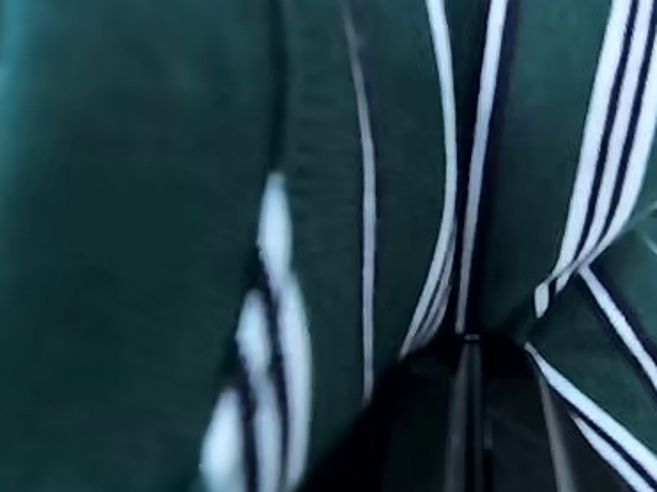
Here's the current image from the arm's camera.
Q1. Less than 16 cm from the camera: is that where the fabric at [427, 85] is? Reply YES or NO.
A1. YES

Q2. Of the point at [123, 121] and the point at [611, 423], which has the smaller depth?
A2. The point at [123, 121] is the nearer one.

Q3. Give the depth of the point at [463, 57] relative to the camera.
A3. Approximately 7.4 cm.

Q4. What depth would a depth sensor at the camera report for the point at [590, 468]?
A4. 5.7 cm or so.

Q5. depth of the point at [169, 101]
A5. It's about 5.9 cm away.

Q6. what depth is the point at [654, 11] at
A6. About 7.3 cm from the camera.

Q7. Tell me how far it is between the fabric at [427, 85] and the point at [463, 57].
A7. Roughly 0.7 cm in a straight line.

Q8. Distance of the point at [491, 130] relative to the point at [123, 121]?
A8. Approximately 4.6 cm.

